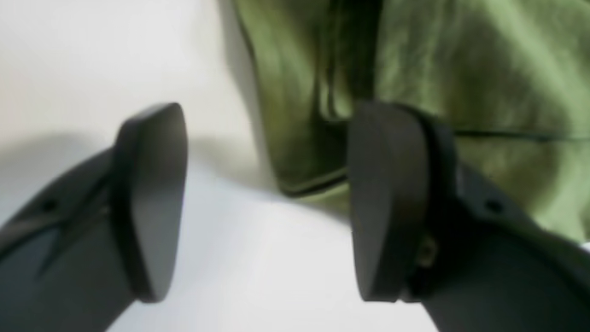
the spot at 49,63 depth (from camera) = 14.5 centimetres
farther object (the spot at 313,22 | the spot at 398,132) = the spot at 313,22
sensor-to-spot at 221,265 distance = 15.1 centimetres
